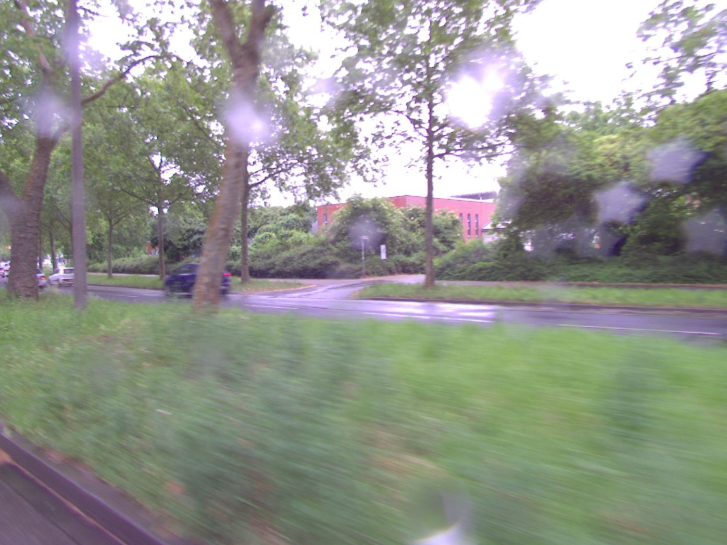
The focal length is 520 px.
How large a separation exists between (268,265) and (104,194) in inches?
515

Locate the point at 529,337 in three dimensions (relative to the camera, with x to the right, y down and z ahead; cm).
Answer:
(206, 78, 657)

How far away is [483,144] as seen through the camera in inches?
820

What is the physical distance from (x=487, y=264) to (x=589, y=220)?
567 centimetres

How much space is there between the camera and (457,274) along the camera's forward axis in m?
26.9

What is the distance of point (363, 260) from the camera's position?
104 ft

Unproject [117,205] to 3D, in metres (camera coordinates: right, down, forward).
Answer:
(-20.62, -5.43, 42.81)

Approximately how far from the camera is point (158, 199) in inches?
1269

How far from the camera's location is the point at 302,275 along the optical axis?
1379 inches

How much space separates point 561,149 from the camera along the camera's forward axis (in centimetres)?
1950

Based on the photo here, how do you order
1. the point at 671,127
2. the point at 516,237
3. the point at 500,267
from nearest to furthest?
the point at 671,127
the point at 500,267
the point at 516,237

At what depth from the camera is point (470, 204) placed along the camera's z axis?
51.4 m

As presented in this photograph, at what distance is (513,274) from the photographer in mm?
25086

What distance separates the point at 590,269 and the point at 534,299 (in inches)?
313

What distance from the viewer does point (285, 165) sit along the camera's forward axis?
27.5 metres

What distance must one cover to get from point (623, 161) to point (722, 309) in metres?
11.4

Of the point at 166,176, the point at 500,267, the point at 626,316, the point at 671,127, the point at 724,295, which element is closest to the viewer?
the point at 626,316

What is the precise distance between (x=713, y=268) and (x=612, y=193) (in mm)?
6375

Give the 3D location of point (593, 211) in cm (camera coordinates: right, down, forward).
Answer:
(1162, -303, 2661)

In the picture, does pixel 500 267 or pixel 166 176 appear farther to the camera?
pixel 166 176

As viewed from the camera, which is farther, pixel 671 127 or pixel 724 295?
pixel 671 127

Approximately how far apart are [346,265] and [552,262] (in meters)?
13.2

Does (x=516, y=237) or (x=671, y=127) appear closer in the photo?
(x=671, y=127)
